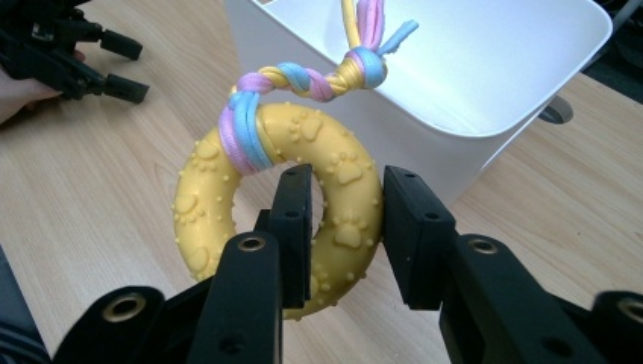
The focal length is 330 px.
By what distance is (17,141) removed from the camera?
33.9cm

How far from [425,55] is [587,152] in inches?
7.76

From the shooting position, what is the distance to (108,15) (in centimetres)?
45.2

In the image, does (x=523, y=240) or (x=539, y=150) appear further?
(x=539, y=150)

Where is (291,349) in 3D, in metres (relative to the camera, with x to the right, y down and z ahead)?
(-0.021, 0.124, 0.242)

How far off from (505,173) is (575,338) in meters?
0.316

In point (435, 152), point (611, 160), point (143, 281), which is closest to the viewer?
point (435, 152)

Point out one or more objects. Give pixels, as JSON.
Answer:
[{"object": "yellow rubber ring toy", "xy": [220, 205]}]

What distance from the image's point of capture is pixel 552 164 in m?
0.333

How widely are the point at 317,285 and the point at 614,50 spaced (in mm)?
1824

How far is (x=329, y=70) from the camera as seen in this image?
197mm

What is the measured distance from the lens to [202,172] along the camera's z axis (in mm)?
99

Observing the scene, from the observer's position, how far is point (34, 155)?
33.1cm

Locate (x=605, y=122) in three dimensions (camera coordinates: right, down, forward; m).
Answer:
(0.317, -0.066, 0.364)

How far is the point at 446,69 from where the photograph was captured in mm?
340

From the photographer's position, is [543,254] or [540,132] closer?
[543,254]

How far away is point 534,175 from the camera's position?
1.068ft

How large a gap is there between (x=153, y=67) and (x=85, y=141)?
0.122 metres
